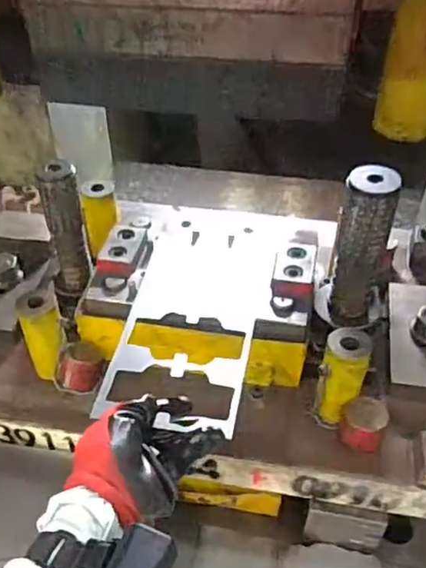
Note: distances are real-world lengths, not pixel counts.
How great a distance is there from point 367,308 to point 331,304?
0.038 metres

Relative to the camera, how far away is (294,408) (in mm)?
617

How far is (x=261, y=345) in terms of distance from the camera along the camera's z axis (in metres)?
0.618

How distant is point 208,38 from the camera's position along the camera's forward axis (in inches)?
17.25

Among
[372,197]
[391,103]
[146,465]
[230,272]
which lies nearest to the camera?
[391,103]

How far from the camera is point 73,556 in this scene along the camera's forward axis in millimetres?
354

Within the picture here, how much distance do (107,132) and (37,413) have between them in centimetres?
84.0

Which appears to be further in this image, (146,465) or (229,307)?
(229,307)

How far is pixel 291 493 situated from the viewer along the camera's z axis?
1.932ft

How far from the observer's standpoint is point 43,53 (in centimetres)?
46.4

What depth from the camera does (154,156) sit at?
6.999ft

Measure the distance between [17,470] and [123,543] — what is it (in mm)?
330

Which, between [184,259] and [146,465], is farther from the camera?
[184,259]

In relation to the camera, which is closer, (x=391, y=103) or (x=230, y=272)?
(x=391, y=103)

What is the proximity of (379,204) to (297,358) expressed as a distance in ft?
0.536

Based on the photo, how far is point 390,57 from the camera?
395mm

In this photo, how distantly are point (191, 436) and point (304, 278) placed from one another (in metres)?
0.223

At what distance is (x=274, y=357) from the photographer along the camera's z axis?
62.6 centimetres

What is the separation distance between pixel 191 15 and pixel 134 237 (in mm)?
279

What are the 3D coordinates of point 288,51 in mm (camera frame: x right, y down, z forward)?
(48, -148, 432)

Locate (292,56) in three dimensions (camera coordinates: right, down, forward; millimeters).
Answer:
(51, -145, 433)

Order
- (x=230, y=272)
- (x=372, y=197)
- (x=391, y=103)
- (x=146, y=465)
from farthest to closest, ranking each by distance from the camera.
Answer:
(x=230, y=272) > (x=372, y=197) > (x=146, y=465) > (x=391, y=103)

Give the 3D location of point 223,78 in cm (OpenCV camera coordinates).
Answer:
(3.0, -70.9, 231.1)
